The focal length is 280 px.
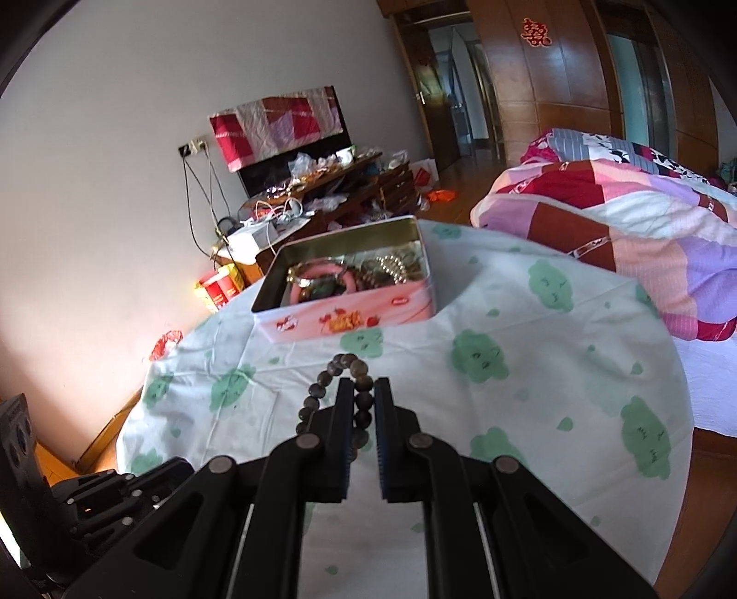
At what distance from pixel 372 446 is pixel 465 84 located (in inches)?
191.60

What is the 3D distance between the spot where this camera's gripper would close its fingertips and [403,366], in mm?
121

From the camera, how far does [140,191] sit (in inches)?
39.90

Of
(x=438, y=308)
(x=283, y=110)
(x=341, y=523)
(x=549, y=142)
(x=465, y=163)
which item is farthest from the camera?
(x=465, y=163)

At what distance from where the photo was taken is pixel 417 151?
258.7 centimetres

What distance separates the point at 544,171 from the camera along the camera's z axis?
0.629 meters

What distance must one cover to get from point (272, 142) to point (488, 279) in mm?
1532

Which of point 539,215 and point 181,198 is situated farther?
point 181,198

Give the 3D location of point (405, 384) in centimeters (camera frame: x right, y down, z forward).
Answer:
(3.8, 5.8, 22.8)

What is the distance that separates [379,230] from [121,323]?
1.479m

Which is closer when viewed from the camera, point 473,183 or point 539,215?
point 539,215

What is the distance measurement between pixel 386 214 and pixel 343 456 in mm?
1876

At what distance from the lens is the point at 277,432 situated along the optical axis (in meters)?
0.221

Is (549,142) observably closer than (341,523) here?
No

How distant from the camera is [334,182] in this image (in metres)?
1.637

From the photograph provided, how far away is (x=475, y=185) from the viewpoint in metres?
2.325

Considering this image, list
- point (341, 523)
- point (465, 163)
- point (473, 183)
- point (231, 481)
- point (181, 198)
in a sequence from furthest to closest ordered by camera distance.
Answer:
point (465, 163)
point (473, 183)
point (181, 198)
point (341, 523)
point (231, 481)

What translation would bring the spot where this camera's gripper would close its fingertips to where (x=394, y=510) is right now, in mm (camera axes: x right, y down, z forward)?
(21, 89, 20)

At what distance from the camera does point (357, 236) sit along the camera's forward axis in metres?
0.386

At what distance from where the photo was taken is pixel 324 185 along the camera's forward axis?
155.7cm

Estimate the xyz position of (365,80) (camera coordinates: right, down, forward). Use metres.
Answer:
(0.045, -2.064, 1.867)

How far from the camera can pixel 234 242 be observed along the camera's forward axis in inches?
47.59

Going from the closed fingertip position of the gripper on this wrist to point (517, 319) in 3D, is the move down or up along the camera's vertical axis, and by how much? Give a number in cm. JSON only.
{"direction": "up", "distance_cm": 3.2}

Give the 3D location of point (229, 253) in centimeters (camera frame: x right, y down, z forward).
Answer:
(-65.9, -30.8, 130.0)

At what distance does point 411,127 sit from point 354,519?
314.8 centimetres

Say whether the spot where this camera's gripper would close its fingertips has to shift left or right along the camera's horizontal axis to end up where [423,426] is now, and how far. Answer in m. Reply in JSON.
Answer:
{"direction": "right", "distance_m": 0.046}

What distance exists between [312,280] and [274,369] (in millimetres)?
106
